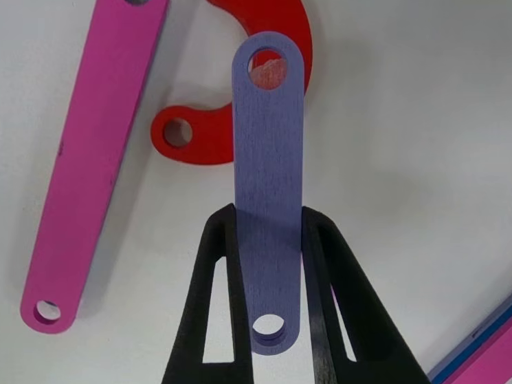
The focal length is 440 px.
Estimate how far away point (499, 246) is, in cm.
17.6
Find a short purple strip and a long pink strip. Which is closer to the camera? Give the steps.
Short purple strip: pixel (267, 168), depth ≈ 11.8 cm
Long pink strip: pixel (92, 154), depth ≈ 14.6 cm
Compare the depths: 11.8 < 14.6
Closer to the camera: short purple strip
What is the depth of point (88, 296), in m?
0.172
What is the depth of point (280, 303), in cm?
13.0
